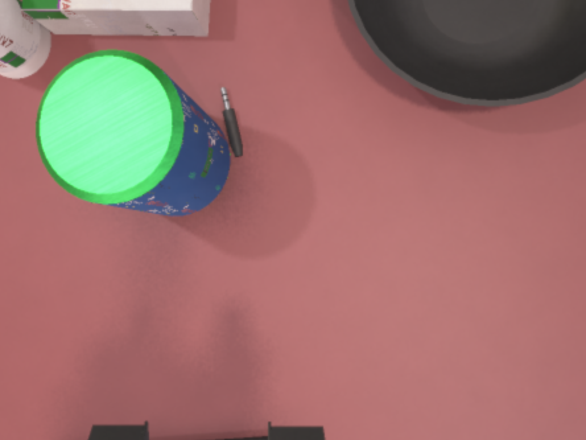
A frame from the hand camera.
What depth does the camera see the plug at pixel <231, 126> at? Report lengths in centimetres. Approx. 38.0 centimetres
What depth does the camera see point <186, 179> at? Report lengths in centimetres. Approx. 30.0 centimetres
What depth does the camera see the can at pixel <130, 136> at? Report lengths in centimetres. Approx. 26.6 centimetres
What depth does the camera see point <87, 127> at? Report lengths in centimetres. Approx. 26.8 centimetres
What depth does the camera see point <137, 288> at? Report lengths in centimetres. Approx. 38.8 centimetres
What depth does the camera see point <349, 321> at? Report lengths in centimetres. Approx. 37.8 centimetres
